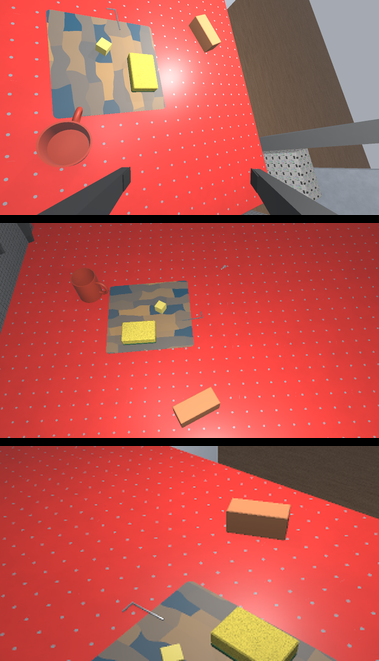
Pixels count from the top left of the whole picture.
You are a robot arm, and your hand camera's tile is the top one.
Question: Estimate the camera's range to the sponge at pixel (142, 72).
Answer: 18.2 inches

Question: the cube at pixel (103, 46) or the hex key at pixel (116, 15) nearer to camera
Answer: the cube

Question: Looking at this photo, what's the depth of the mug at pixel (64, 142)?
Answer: 14.2 inches

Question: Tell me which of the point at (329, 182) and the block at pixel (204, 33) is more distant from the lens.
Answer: the point at (329, 182)

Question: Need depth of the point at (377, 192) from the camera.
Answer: 43.9 inches

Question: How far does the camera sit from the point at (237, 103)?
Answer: 25.7 inches

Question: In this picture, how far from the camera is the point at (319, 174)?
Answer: 54.6 inches

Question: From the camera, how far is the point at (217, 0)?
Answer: 30.1 inches

